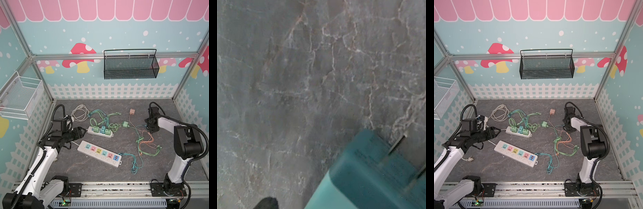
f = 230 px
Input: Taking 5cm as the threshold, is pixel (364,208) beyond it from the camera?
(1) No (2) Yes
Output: 2
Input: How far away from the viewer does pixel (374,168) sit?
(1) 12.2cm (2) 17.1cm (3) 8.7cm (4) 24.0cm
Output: 3
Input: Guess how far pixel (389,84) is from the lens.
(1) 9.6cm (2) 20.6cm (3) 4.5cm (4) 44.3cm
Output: 1
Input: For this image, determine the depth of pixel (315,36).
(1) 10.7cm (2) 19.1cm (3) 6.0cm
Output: 1
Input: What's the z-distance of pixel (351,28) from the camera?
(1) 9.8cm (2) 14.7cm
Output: 1
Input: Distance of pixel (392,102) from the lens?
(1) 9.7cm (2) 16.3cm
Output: 1
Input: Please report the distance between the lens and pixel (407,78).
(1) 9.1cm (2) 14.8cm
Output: 1
